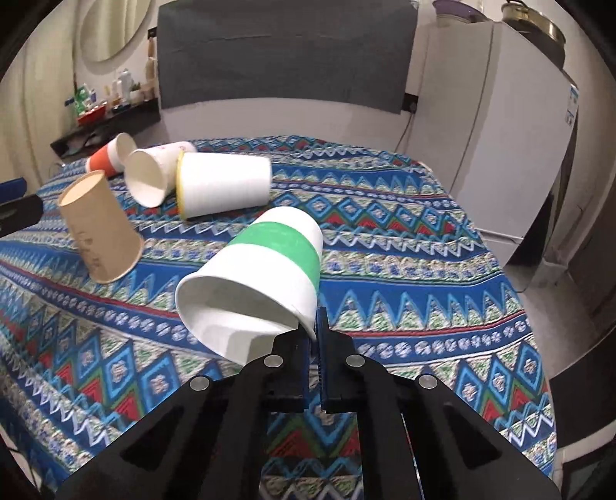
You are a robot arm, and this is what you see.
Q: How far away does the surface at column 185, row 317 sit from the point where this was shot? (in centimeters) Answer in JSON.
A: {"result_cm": 11.3}
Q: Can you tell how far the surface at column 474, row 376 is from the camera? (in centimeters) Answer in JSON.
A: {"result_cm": 13.1}
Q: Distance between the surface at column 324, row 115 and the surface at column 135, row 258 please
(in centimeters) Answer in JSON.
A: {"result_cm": 99.7}
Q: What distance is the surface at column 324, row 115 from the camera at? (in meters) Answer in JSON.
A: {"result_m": 0.919}
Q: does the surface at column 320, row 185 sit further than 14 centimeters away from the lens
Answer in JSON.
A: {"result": true}
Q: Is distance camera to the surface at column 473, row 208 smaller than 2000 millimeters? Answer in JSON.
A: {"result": true}
